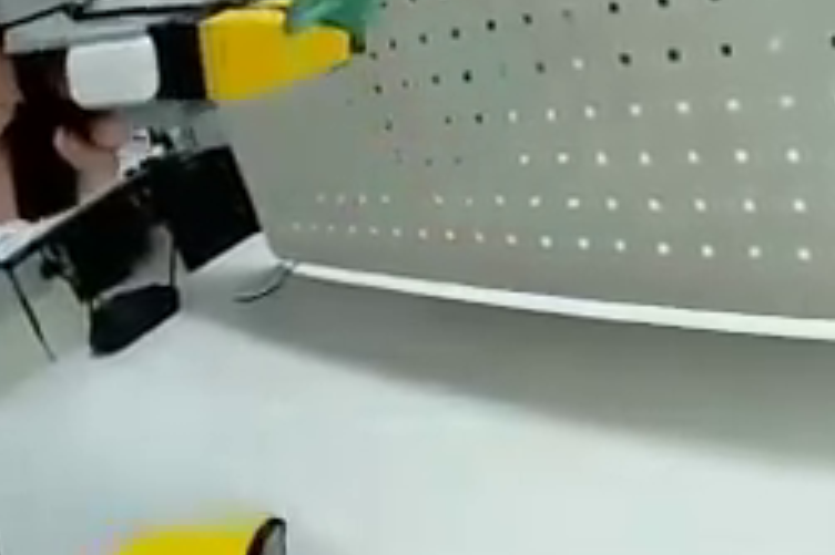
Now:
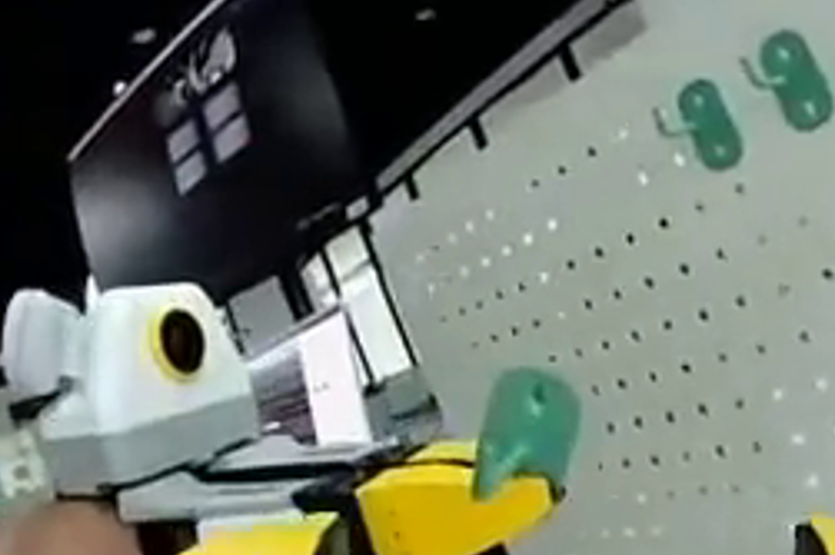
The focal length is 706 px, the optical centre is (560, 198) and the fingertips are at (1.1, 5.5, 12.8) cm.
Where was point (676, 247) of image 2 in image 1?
out of view
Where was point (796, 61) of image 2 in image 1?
out of view
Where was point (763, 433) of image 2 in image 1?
[476, 68]
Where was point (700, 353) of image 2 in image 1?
out of view
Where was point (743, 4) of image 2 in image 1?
out of view
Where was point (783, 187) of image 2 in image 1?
out of view
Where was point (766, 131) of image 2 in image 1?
out of view
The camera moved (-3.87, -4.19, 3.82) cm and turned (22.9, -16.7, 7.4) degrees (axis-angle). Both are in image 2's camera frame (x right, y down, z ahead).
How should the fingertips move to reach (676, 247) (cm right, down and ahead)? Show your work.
In image 1: out of view, so can't triangulate
Estimated depth ≈ 36.2 cm
Right of the camera ≈ 6.1 cm
Down from the camera ≈ 2.6 cm
Offset = (right, down, depth) - fingertips = (6.1, 2.6, 36.2) - (1.1, 5.5, 12.8) = (5.0, -2.9, 23.4) cm
Between the fingers? no
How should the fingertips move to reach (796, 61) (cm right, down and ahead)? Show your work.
In image 1: out of view, so can't triangulate
Estimated depth ≈ 29.3 cm
Right of the camera ≈ 10.4 cm
Down from the camera ≈ -6.0 cm
Offset = (right, down, depth) - fingertips = (10.4, -6.0, 29.3) - (1.1, 5.5, 12.8) = (9.3, -11.5, 16.5) cm
Between the fingers? no
